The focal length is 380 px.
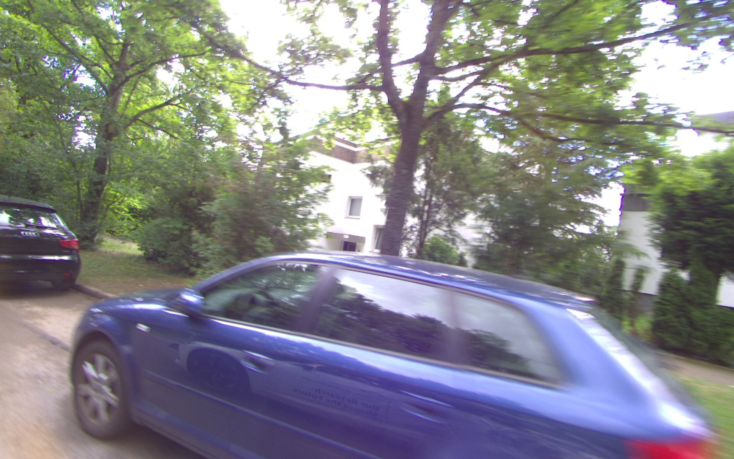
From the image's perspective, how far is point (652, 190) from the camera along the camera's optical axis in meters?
6.81

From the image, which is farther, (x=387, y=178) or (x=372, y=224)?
(x=372, y=224)

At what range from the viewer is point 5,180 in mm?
12056

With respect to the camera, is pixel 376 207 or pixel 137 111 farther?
pixel 376 207

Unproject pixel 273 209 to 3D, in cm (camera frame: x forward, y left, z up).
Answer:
(614, 155, 48)

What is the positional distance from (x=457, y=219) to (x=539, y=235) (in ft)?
29.1

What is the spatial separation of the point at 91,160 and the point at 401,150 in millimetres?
8740

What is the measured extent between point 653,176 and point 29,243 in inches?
405

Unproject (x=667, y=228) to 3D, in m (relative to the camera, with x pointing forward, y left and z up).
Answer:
(8.95, -7.09, 0.26)

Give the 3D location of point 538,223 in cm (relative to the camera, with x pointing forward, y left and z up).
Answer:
(402, -181, 16)

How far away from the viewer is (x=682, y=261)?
28.5 feet

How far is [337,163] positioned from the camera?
67.7 feet

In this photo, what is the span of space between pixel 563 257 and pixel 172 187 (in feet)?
27.2

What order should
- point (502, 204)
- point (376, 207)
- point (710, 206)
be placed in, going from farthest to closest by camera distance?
point (376, 207) → point (710, 206) → point (502, 204)

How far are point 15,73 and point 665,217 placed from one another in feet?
50.8

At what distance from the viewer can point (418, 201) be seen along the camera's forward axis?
38.4 ft

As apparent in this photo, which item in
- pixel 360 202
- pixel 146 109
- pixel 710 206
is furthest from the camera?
pixel 360 202

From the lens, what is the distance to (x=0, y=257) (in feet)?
16.6

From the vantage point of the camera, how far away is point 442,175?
10430 millimetres

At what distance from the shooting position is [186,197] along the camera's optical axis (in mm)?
8687

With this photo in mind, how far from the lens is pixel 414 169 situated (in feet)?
19.9

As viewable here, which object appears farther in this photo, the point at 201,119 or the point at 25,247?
the point at 201,119

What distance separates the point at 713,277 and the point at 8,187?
1842 cm
